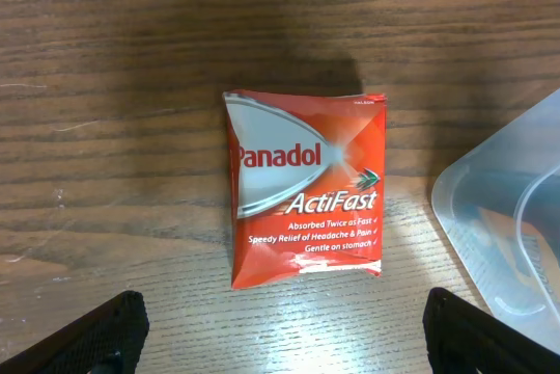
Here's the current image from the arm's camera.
Which direction along each gripper axis, and how far, to get the fingertips on the red Panadol sachet seen at (305, 187) (inches)? right: 0.5 inches; up: 0.4 inches; forward: 2.1 inches
